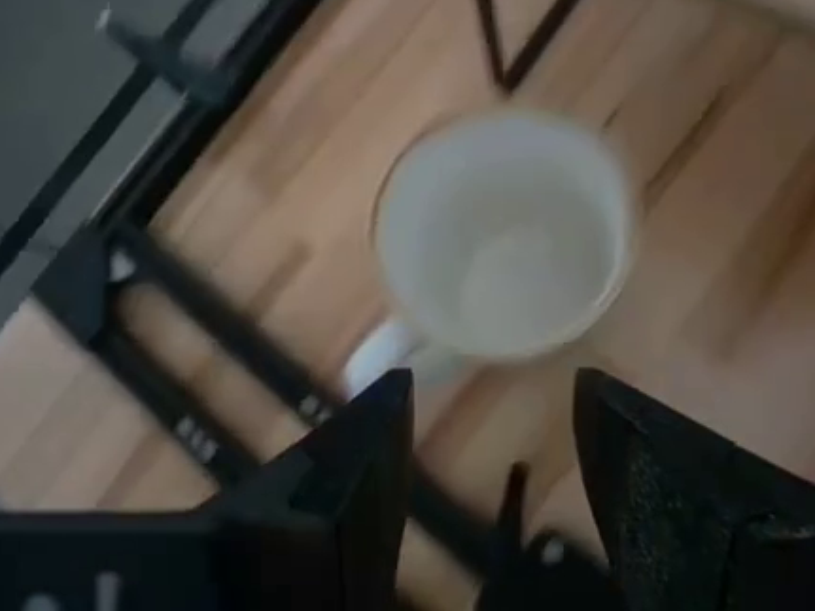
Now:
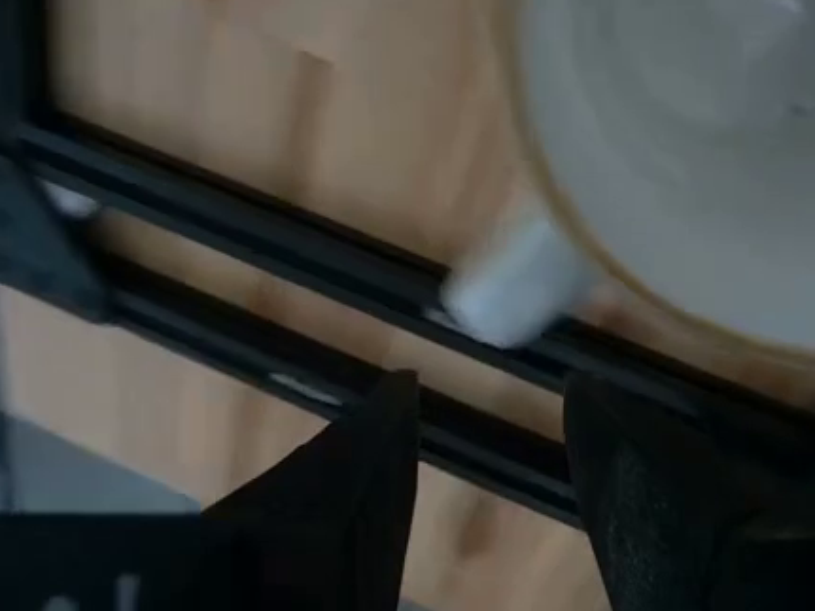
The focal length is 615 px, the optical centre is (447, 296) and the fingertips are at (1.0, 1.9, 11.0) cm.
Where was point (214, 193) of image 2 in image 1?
[210, 299]
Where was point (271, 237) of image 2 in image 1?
[231, 330]
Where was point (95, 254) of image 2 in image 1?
[110, 307]
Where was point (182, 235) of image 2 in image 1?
[175, 316]
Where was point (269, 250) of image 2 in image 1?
[224, 340]
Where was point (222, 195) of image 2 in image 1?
[213, 302]
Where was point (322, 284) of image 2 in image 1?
[248, 367]
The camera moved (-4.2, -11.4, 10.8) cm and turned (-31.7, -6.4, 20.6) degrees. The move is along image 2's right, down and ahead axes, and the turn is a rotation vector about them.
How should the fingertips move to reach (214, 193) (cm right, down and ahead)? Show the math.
Match in image 1: (210, 299)
Lens distortion: small
Corrected for the turn = (210, 299) rotated by (31.7, 6.4, -20.6) degrees = (215, 23)
Parallax in y = 23 - 193 = -170 px
Pixels from centre = 23 - 296 = -273 px
Depth = (focal length * move down - pixels from centre * move ahead) / parallax = (615 * (-11.4) - (-273) * 10.8) / (-170) = (-7011 - (-2948.4)) / (-170) = -4062.6 / (-170) = 23.9 cm
Right of the camera = (x - centre x) * depth / focal length = (214 - 447) * 23.9 / 615 = -9.1 cm
Down from the camera = (y - centre y) * depth / focal length = (193 - 296) * 23.9 / 615 = -4.0 cm
From the fingertips = (right, down, depth) - fingertips = (-9.1, -4.0, 23.9) - (1.0, 1.9, 11.0) = (-10.1, -5.9, 12.9) cm
Would the fingertips close on that exact spot? no
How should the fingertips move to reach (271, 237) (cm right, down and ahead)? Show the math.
Match in image 1: (231, 330)
Lens distortion: small
Corrected for the turn = (231, 330) rotated by (31.7, 6.4, -20.6) degrees = (252, 47)
Parallax in y = 47 - 237 = -190 px
Pixels from centre = 47 - 296 = -249 px
Depth = (focal length * move down - pixels from centre * move ahead) / parallax = (615 * (-11.4) - (-249) * 10.8) / (-190) = (-7011 - (-2689.2)) / (-190) = -4321.8 / (-190) = 22.7 cm
Right of the camera = (x - centre x) * depth / focal length = (271 - 447) * 22.7 / 615 = -6.5 cm
Down from the camera = (y - centre y) * depth / focal length = (237 - 296) * 22.7 / 615 = -2.2 cm
From the fingertips = (right, down, depth) - fingertips = (-6.5, -2.2, 22.7) - (1.0, 1.9, 11.0) = (-7.5, -4.1, 11.7) cm
Would the fingertips close on that exact spot? no
